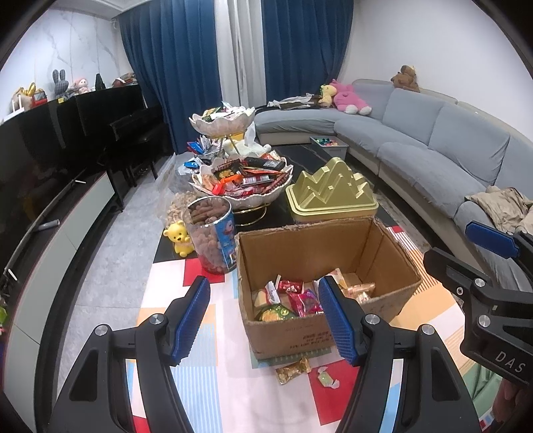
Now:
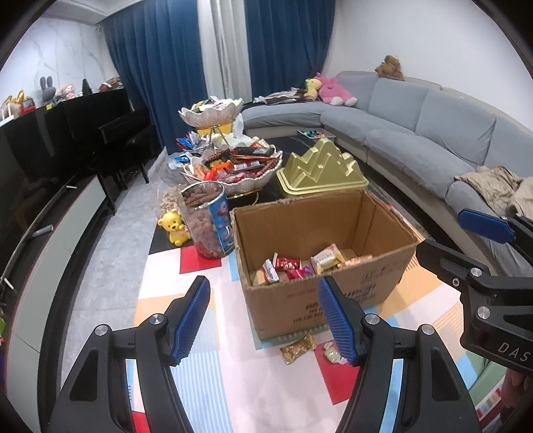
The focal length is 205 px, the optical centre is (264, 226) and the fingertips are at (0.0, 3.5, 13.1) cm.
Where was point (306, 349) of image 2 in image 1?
[300, 372]
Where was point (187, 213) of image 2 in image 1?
[192, 229]
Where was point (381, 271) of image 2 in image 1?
[380, 309]
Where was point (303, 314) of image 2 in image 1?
[300, 342]
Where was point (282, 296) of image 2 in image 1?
[281, 330]
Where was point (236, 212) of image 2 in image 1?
[241, 237]
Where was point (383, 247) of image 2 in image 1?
[386, 279]
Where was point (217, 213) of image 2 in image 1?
[222, 231]
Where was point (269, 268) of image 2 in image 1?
[271, 290]
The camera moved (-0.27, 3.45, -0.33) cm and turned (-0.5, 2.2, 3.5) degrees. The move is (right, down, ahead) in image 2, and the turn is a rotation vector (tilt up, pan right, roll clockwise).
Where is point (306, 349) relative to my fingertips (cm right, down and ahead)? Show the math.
Match in image 1: (300, 372)
Lens distortion: too large to triangulate
Depth by eye ~ 25.9 cm
Right of the camera ~ 6.2 cm
Down from the camera ~ 18.2 cm
Offset = (right, down, depth) - fingertips = (6.2, 18.2, 25.9) - (0.0, 3.5, 13.1) = (6.2, 14.7, 12.8) cm
Between the fingers? no
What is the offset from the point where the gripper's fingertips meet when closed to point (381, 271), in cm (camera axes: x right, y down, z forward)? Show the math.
Match in image 1: (380, 309)
Lens distortion: too large to triangulate
Depth by eye ~ 21.8 cm
Right of the camera ~ 14.4 cm
Down from the camera ~ 5.6 cm
Offset = (right, down, depth) - fingertips = (14.4, 5.6, 21.8) - (0.0, 3.5, 13.1) = (14.4, 2.1, 8.7) cm
Between the fingers? no
